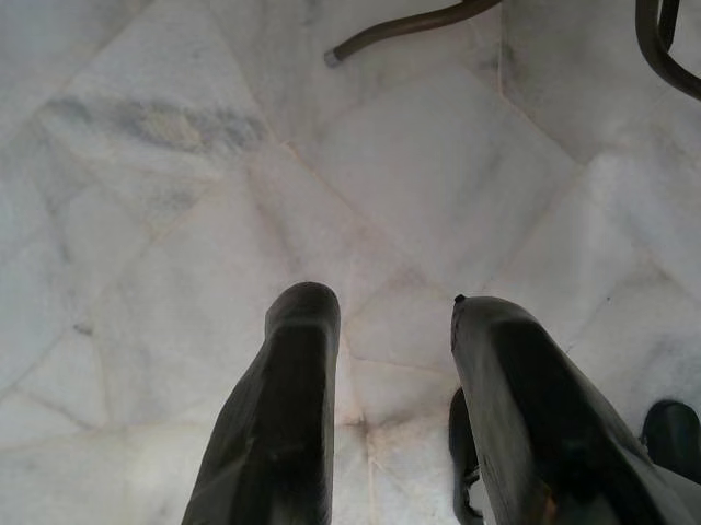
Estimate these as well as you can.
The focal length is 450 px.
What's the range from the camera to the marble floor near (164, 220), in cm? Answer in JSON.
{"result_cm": 71.9}
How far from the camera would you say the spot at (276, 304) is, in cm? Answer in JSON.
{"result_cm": 9.6}
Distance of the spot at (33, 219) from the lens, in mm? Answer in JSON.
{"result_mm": 738}
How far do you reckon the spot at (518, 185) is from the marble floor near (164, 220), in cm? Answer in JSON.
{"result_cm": 56.3}
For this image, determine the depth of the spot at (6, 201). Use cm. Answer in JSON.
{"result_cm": 74.6}
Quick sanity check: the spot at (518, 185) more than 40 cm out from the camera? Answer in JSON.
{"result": true}
